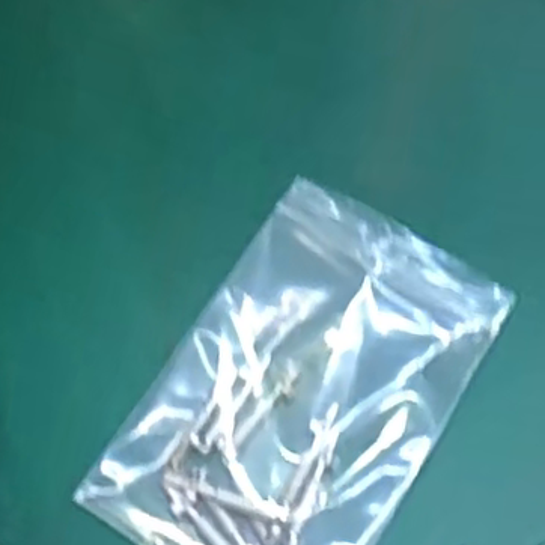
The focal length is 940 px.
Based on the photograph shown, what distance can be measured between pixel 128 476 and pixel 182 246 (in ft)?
0.251

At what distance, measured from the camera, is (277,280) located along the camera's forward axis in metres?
0.301

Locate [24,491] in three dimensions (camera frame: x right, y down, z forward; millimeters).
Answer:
(-72, 64, 270)

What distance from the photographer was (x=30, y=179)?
12.58 inches

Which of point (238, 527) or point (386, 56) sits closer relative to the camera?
point (238, 527)

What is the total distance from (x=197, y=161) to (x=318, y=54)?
61 mm

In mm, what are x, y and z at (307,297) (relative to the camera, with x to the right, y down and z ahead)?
(11, 8, 301)

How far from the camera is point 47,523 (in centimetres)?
26.5

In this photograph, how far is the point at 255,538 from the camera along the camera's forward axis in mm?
267

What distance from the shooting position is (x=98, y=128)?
328 mm

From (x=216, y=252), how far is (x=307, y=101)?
68mm

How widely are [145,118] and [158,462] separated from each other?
123 mm

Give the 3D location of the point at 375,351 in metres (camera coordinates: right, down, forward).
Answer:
(0.031, 0.024, 0.286)

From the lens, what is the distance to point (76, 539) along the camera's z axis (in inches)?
10.37

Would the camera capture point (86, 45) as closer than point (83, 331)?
No

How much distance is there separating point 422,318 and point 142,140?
0.375ft

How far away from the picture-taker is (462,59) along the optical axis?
34.2 cm

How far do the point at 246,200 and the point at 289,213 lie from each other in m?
0.018

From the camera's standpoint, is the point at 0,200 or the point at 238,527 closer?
the point at 238,527

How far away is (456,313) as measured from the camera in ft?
0.946

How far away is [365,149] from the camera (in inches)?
12.83
